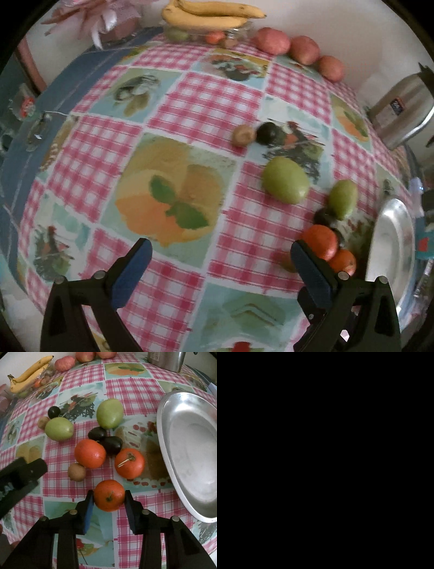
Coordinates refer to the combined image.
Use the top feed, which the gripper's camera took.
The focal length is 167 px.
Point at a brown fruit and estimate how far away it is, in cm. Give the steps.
Location: (244, 135)
Opposite edges: (231, 134), (256, 136)
Span in pixels = √((256 - 231)² + (136 - 134)²) = 25 px
Physical span ≈ 2.7 cm
Depth = focal length × physical span / span in pixels = 167 × 2.7 / 25 = 18.0 cm
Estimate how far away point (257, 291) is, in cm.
14.0
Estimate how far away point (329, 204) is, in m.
0.162
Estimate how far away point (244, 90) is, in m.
0.212
